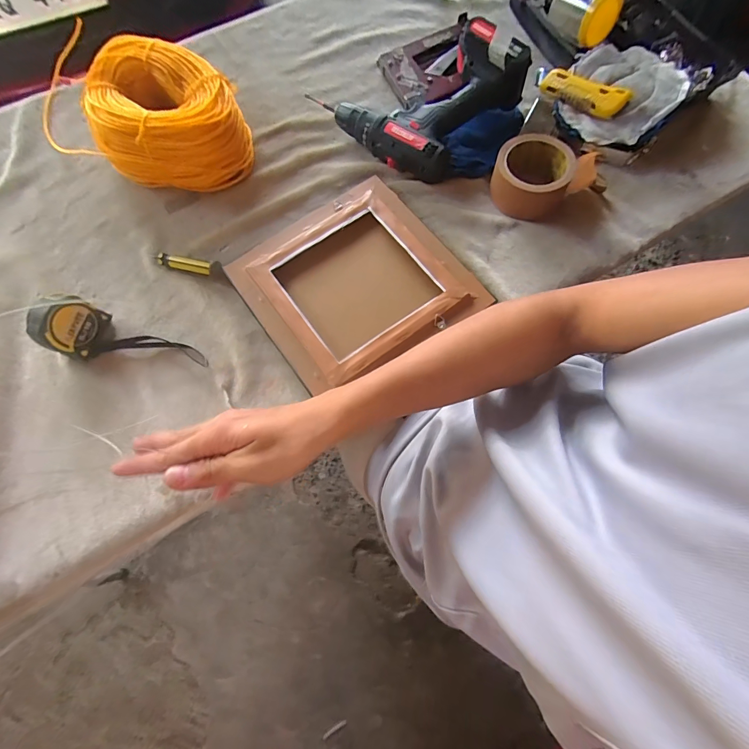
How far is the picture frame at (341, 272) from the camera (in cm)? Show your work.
Edges: (272, 342), (439, 239)
Physical span across the view: about 24.7 cm
Span in pixels = sqrt((439 - 272)^2 + (342 - 239)^2) = 196 px
Focal length: about 370 px
Depth = focal length * physical span / span in pixels = 370 * 24.7 / 196 = 46.6 cm
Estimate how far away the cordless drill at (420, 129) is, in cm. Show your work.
Edges: (354, 139), (530, 48)
Physical span across the view: about 27.8 cm
Span in pixels = sqrt((530 - 354)^2 + (139 - 48)^2) = 198 px
Depth = focal length * physical span / span in pixels = 370 * 27.8 / 198 = 51.9 cm
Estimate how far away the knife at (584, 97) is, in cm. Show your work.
Edges: (536, 78), (625, 106)
Physical span across the view: about 13.1 cm
Span in pixels = sqrt((625 - 536)^2 + (106 - 78)^2) = 93 px
Depth = focal length * physical span / span in pixels = 370 * 13.1 / 93 = 52.1 cm
